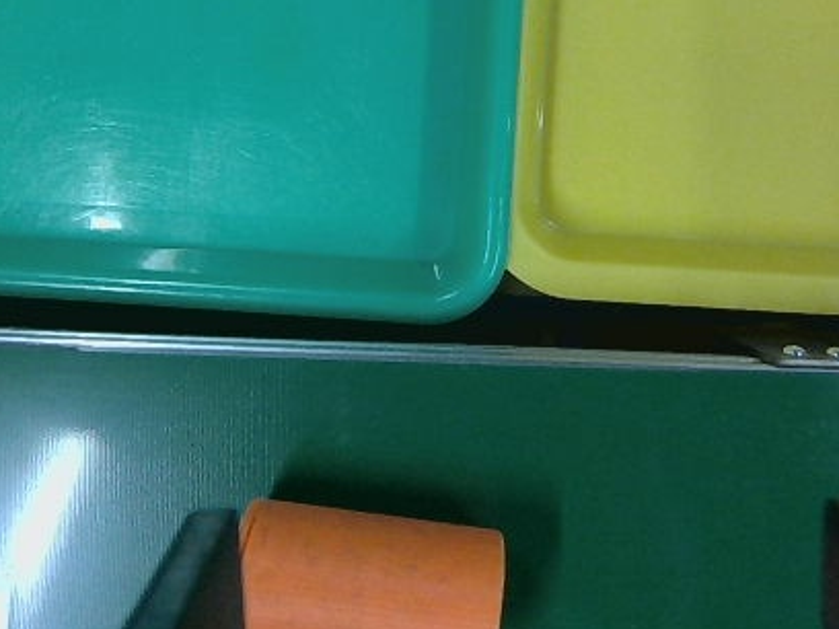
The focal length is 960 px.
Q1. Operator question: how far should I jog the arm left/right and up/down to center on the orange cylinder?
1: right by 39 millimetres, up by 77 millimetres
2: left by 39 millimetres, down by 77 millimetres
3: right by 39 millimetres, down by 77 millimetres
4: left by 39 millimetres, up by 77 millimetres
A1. 2

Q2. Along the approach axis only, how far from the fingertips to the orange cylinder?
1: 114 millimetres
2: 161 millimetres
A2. 1

